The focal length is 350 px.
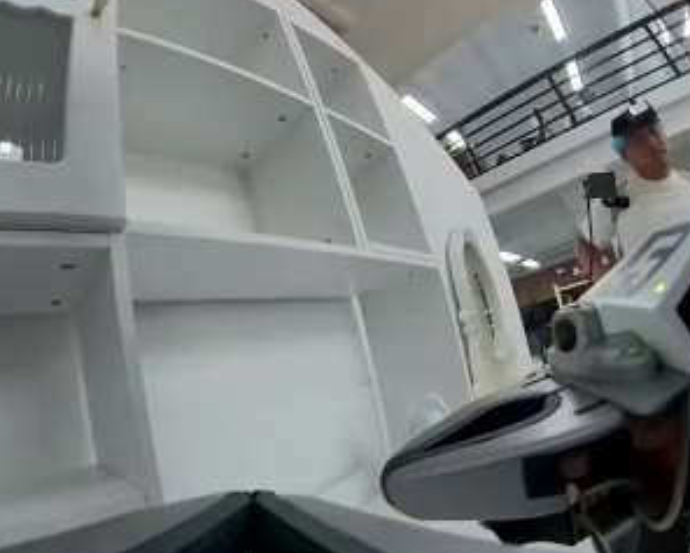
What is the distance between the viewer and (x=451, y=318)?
2.812ft

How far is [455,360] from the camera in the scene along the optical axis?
0.841 meters

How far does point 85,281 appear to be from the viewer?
13.22 inches

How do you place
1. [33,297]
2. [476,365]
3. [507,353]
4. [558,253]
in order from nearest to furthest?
[33,297] < [476,365] < [507,353] < [558,253]

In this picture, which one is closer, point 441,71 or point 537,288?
point 441,71

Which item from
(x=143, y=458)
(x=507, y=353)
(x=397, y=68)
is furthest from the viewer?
(x=397, y=68)

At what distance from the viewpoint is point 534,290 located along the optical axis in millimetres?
6122

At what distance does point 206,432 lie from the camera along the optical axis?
0.557 metres

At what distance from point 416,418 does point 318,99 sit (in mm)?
710

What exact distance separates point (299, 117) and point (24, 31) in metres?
0.521

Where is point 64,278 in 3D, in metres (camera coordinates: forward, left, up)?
(0.308, 0.304, 0.005)

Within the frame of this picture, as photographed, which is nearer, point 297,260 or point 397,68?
point 297,260

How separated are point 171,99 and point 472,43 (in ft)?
18.512

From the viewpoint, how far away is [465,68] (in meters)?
4.962

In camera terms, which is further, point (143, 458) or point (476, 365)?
point (476, 365)

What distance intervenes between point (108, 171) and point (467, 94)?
19.136 ft

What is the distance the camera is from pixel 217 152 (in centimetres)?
73.5

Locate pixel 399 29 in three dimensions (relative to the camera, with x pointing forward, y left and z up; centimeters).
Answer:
(459.9, -90.1, 339.7)

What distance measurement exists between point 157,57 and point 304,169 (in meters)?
0.345

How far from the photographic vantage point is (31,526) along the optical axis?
0.156 meters

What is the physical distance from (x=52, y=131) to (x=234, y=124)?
0.443m

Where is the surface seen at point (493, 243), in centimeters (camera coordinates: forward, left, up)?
(290.6, -119.2, 27.1)

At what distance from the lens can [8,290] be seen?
283mm
